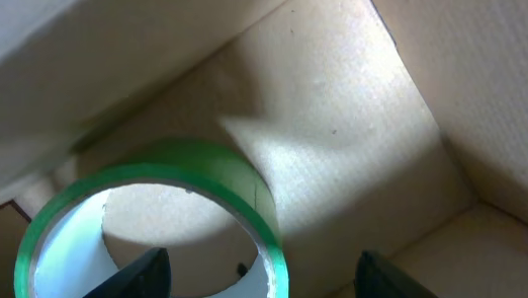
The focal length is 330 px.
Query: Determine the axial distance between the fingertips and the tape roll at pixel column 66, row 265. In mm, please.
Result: ~17 millimeters
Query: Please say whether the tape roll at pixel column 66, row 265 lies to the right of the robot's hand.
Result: no
